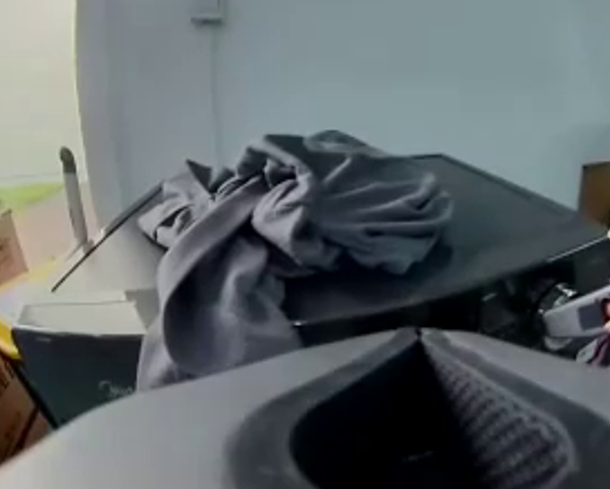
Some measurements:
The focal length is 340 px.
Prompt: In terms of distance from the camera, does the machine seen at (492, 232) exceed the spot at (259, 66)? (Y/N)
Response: N.

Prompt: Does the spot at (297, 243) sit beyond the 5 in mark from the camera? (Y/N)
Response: Y.

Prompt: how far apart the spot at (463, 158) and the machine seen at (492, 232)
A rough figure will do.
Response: They're about 72 cm apart.

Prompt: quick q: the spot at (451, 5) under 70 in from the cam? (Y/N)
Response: Y.

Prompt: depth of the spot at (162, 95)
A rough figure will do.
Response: Approximately 85 cm.

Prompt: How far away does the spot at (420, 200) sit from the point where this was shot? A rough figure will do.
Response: Close to 31 cm.

